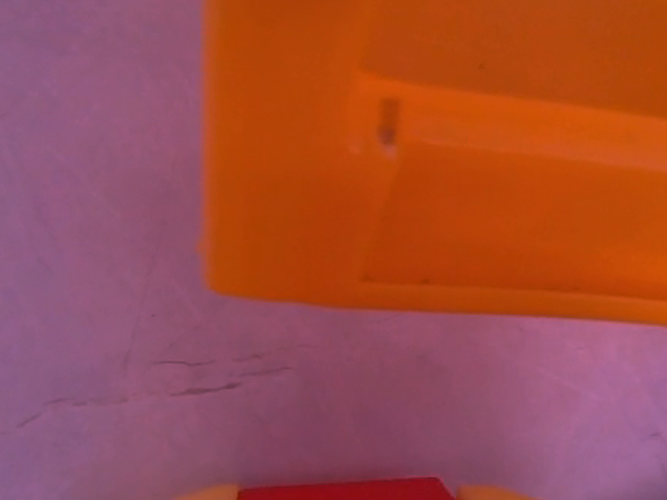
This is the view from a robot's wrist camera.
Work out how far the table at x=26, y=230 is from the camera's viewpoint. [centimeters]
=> 8.5 centimeters
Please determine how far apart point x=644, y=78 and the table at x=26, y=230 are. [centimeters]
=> 9.8 centimeters
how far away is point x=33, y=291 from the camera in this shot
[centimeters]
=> 8.6 centimeters
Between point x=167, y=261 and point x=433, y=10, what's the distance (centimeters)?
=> 5.4 centimeters
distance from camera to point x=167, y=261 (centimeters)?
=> 8.9 centimeters
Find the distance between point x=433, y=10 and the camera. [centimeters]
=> 9.1 centimeters
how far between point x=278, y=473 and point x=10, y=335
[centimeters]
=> 4.5 centimeters
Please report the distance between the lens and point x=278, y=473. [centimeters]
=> 9.3 centimeters
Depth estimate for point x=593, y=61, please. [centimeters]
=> 9.6 centimeters
